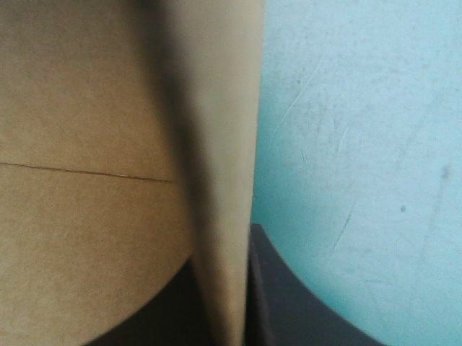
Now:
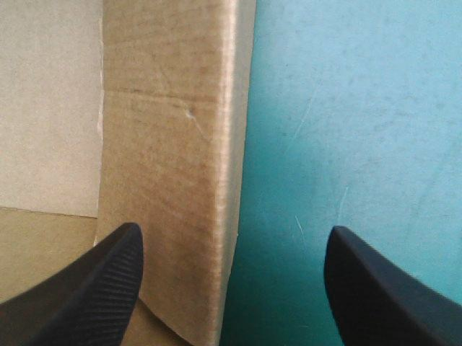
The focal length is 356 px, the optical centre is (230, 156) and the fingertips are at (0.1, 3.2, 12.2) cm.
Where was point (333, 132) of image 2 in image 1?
[339, 82]
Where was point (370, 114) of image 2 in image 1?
[369, 69]
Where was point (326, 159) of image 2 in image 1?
[331, 104]
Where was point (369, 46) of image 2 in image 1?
[370, 18]
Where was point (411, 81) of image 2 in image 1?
[402, 45]
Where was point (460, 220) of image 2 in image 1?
[441, 161]
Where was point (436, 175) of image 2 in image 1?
[421, 122]
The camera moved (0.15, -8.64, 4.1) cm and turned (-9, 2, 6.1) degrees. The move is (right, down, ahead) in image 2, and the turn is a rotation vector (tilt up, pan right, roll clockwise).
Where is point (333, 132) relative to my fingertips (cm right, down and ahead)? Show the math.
Same point in image 1: (339, 82)
Lens distortion: small
With the camera's turn undone = (339, 82) rotated by (9, -2, -6.1) degrees = (319, 11)
Disparity in y = 11 − 132 = -121 px
Pixels from centre = 11 − 156 = -145 px
Depth = (focal length × move down − pixels from centre × move ahead) / disparity = (356 × (-8.64) − (-145) × 4.1) / (-121) = (-3075.84 − (-594.5)) / (-121) = -2481.34 / (-121) = 20.5 cm
Right of the camera = (x − centre x) × depth / focal length = (333 − 230) × 20.5 / 356 = 5.9 cm
Down from the camera = (y − centre y) × depth / focal length = (132 − 156) × 20.5 / 356 = -1.4 cm
Offset = (right, down, depth) − fingertips = (5.9, -1.4, 20.5) − (0.1, 3.2, 12.2) = (5.8, -4.6, 8.3) cm
Would closing now pinch that exact spot? no
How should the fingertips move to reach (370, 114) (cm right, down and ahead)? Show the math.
Same point in image 1: (369, 69)
Lens distortion: small
With the camera's turn undone = (369, 69) rotated by (9, -2, -6.1) degrees = (349, -6)
Disparity in y = -6 − 114 = -120 px
Pixels from centre = -6 − 156 = -162 px
Depth = (focal length × move down − pixels from centre × move ahead) / disparity = (356 × (-8.64) − (-162) × 4.1) / (-120) = (-3075.84 − (-664.2)) / (-120) = -2411.64 / (-120) = 20.1 cm
Right of the camera = (x − centre x) × depth / focal length = (370 − 230) × 20.1 / 356 = 7.9 cm
Down from the camera = (y − centre y) × depth / focal length = (114 − 156) × 20.1 / 356 = -2.4 cm
Offset = (right, down, depth) − fingertips = (7.9, -2.4, 20.1) − (0.1, 3.2, 12.2) = (7.8, -5.6, 7.9) cm
Would closing now pinch that exact spot? no
